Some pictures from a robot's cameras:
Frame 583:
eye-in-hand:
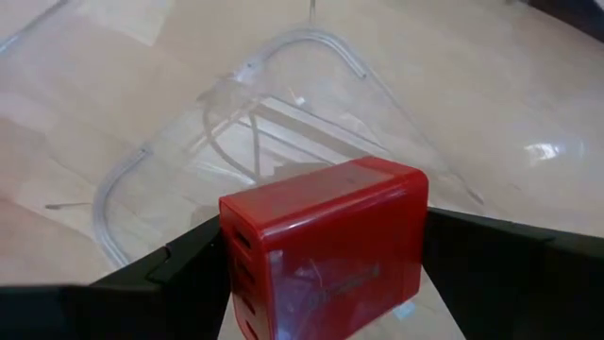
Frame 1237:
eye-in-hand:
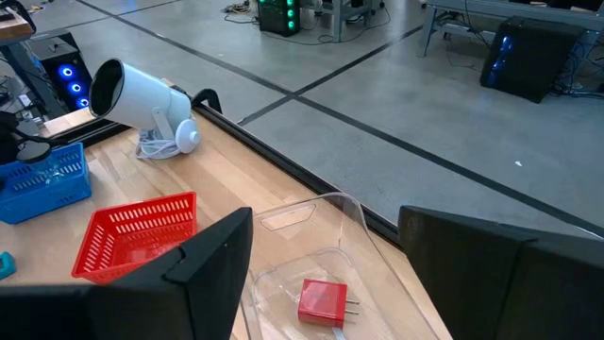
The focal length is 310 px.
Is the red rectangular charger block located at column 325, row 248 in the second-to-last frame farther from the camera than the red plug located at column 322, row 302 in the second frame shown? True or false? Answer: False.
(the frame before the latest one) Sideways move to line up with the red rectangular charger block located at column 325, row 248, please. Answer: 0.4 centimeters to the left.
